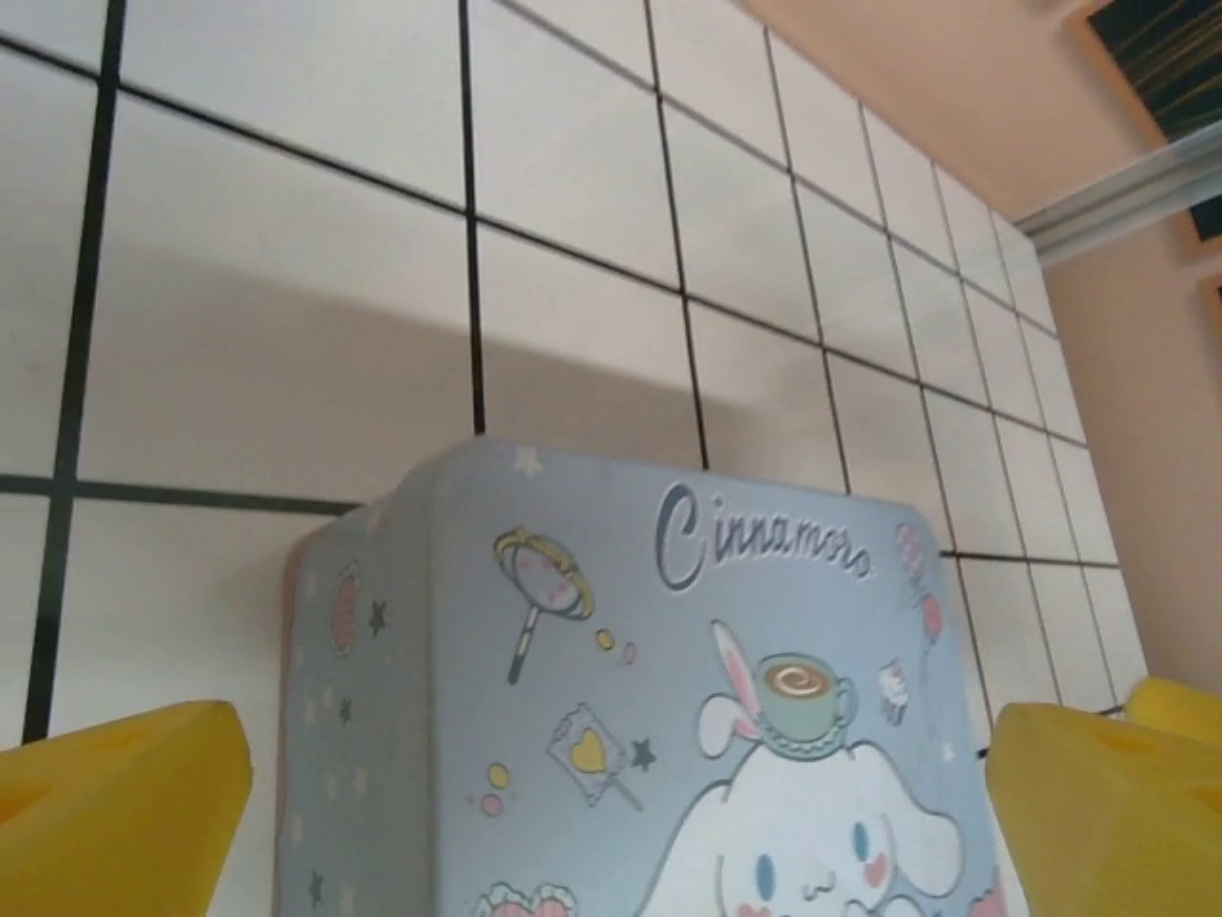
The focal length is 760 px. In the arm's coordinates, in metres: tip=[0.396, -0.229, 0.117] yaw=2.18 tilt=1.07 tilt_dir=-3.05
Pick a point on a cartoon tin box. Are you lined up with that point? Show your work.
Cartoon tin box: pixel (592, 686)
Where the gripper would land if it went straight down: (480, 745)
Gap right in the picture ≈ 0.022 m
Gap up in the picture ≈ 0.010 m
Picture right, in the arm's axes = (cos(yaw), sin(yaw)) = (cos(2.18), sin(2.18)) = (-0.572, 0.820)
Picture up, in the arm's axes = (-sin(yaw), cos(yaw)) = (-0.820, -0.572)
Move = gap right × picture right + gap up × picture up = 0.022 × (-0.572, 0.820) + 0.010 × (-0.820, -0.572) = (-0.021, 0.012) m
New position = tip + move = (0.396, -0.229) + (-0.021, 0.012) = (0.375, -0.217) m
Distance to move = √((-0.021)² + 0.012²) = 0.024 m
Lined up (within 0.02 m)? 0.024 ≥ 0.02, so no
